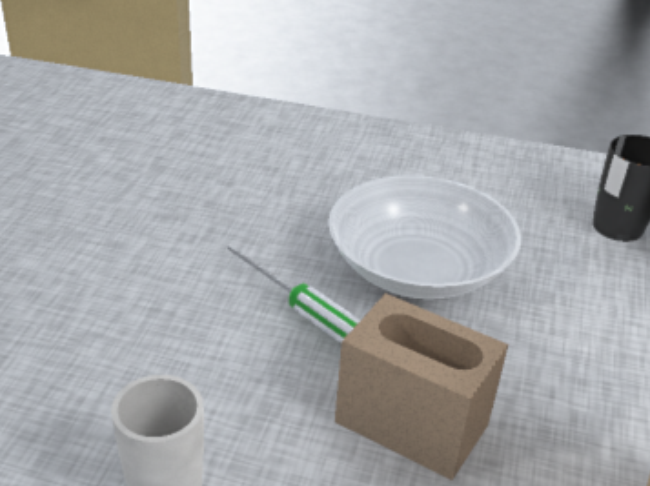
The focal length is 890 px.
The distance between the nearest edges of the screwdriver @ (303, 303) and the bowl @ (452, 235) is 3.0 cm.
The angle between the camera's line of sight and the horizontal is 36 degrees.
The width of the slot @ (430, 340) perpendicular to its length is 2.7 cm.
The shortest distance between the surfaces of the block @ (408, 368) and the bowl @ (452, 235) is 5.3 cm.
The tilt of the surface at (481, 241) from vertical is 45 degrees.
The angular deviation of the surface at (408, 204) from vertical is 39 degrees.
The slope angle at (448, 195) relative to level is 60 degrees.
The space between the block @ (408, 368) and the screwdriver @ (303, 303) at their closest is 1.2 cm.
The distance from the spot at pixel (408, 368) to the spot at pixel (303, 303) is 14.4 cm.
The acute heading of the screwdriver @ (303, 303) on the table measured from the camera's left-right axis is 45 degrees.
